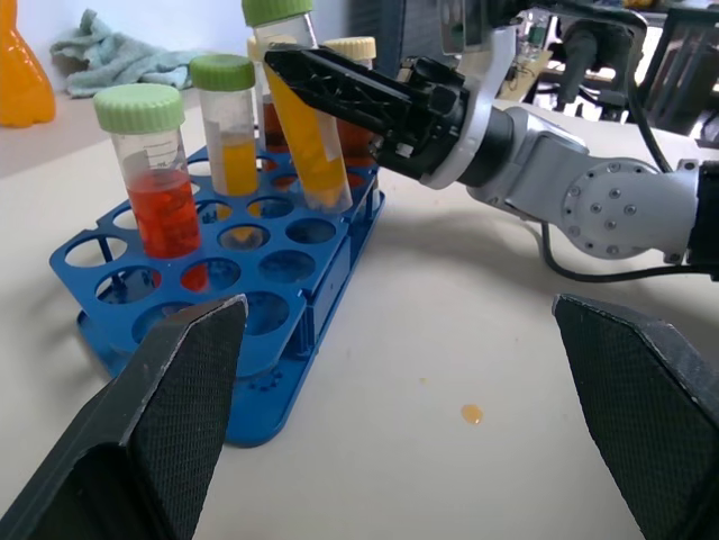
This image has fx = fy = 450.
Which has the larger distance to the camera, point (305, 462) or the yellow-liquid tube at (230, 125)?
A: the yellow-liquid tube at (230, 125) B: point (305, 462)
A
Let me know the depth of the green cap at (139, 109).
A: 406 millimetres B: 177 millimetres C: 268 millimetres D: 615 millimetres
B
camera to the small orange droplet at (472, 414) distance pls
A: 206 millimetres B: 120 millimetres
A
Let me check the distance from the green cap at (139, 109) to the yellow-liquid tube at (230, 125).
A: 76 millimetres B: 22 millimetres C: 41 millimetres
A
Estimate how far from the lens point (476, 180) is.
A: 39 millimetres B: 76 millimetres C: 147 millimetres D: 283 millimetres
D
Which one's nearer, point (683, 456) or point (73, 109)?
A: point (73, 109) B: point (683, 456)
B
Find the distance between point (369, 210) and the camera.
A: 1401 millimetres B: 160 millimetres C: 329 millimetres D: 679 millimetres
C
